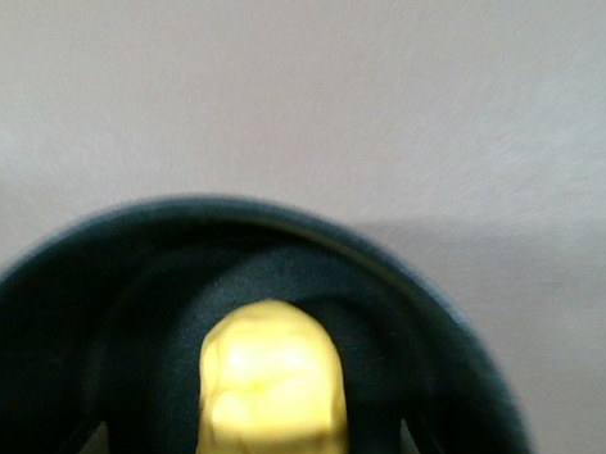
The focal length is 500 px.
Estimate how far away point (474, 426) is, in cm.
15.7
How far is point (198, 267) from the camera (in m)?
0.191
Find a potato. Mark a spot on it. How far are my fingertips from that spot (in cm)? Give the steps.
Where the fingertips would meet: at (255, 428), depth ~ 16.4 cm
Potato: at (270, 420), depth ~ 14.9 cm
Ahead = object depth - fingertip depth = 14.9 - 16.4 = -1.5 cm
Right of the fingertips ~ 0.5 cm
Down from the fingertips ~ -0.8 cm
Total distance = sqrt(ahead**2 + right**2 + down**2) = sqrt((-1.5)**2 + 0.5**2 + (-0.8)**2) = 1.8 cm
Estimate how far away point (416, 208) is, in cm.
20.3
